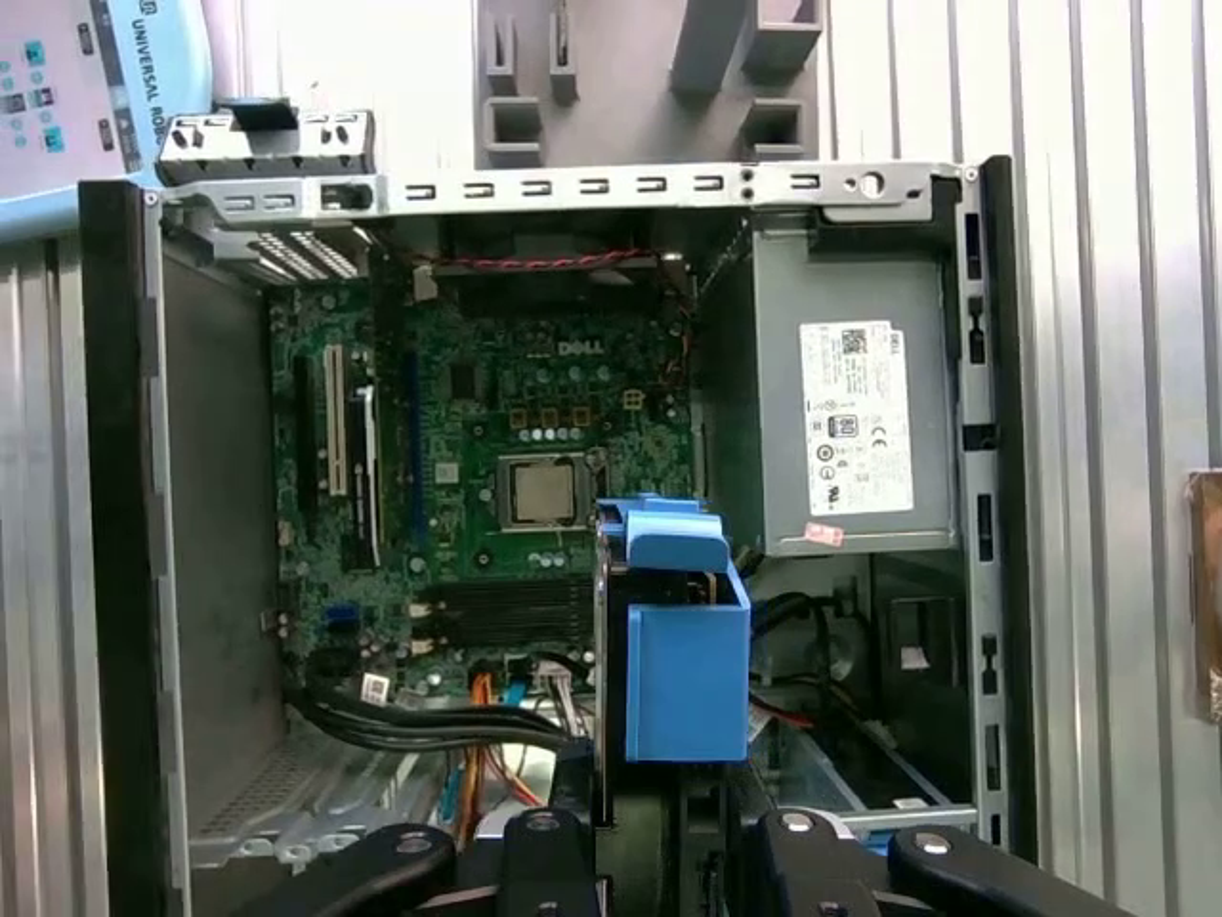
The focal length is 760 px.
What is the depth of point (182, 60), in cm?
41.8
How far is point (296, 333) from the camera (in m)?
0.437
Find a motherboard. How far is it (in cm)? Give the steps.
Position in the image: (455, 425)
Endpoints: (276, 476), (692, 471)
Apparent size = sqrt((692 - 276)^2 + (476 - 471)^2) = 416 px
Actual size ≈ 24.2 cm
Depth = focal length * actual size / apparent size = 760 * 24.2 / 416 = 44.2 cm
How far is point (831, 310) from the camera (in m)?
0.306
